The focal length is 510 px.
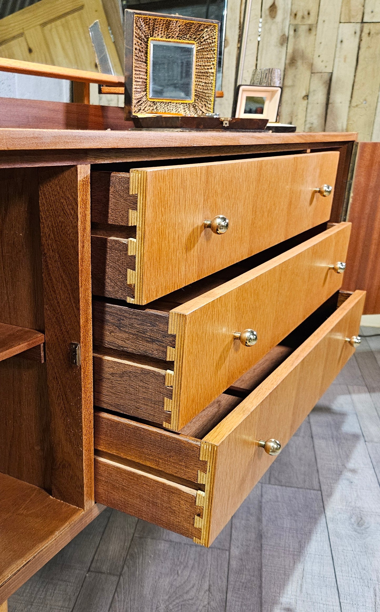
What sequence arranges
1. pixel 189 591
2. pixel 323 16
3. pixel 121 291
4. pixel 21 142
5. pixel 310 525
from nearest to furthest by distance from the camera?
pixel 21 142 < pixel 121 291 < pixel 189 591 < pixel 310 525 < pixel 323 16

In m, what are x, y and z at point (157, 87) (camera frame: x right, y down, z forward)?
(-0.05, -0.35, 0.83)

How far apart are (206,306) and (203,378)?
10cm

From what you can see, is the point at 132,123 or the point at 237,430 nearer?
the point at 237,430

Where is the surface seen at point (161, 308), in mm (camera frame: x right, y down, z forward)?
(-35, 3, 628)

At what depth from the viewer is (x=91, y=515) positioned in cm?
66

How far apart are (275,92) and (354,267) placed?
625mm

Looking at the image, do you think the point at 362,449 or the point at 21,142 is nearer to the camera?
the point at 21,142

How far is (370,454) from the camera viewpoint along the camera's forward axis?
3.99 ft

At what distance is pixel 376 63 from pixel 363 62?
49mm

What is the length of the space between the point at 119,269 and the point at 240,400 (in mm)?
379

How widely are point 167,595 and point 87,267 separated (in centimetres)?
55

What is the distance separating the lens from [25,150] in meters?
0.44

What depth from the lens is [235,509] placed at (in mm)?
689

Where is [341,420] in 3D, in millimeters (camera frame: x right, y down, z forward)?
(404, 304, 1370)

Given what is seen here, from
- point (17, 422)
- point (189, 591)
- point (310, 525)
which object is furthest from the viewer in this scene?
point (310, 525)

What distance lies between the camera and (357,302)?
1.23 metres

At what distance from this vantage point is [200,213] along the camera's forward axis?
62 centimetres

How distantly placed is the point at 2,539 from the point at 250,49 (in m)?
1.97

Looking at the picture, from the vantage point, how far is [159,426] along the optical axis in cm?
64

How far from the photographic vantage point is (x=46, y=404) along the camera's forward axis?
2.08 feet

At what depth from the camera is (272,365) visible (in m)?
1.04

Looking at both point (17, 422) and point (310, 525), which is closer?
point (17, 422)
